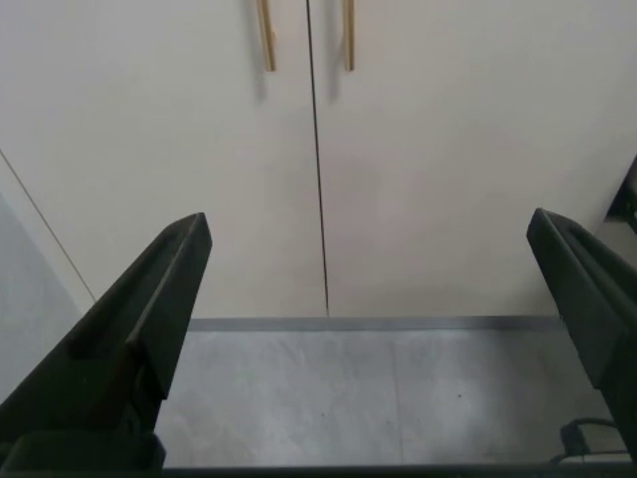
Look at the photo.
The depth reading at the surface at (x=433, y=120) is 531 mm.
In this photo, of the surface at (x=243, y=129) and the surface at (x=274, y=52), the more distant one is the surface at (x=243, y=129).
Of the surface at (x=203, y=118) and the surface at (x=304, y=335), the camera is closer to the surface at (x=203, y=118).
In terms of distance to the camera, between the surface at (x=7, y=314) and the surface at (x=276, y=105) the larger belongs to the surface at (x=7, y=314).
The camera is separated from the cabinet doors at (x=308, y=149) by 567 mm.
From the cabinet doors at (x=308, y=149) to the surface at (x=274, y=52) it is 135 mm.
